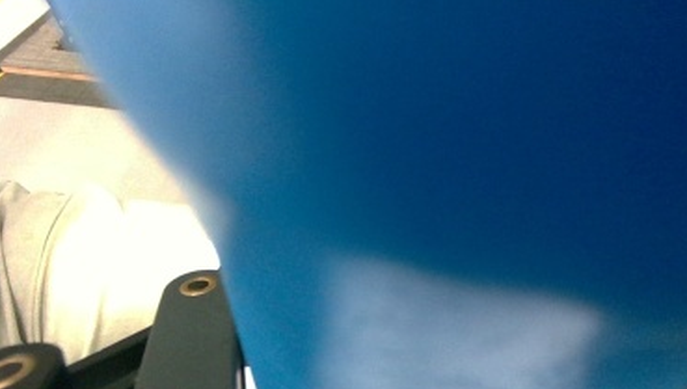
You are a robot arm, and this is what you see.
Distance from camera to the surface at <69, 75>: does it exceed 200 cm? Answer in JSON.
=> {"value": false}
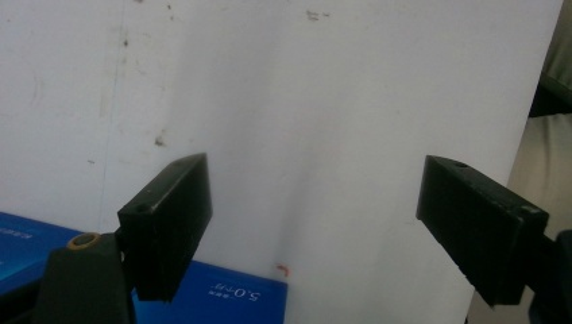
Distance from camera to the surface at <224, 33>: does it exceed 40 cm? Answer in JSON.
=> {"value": false}
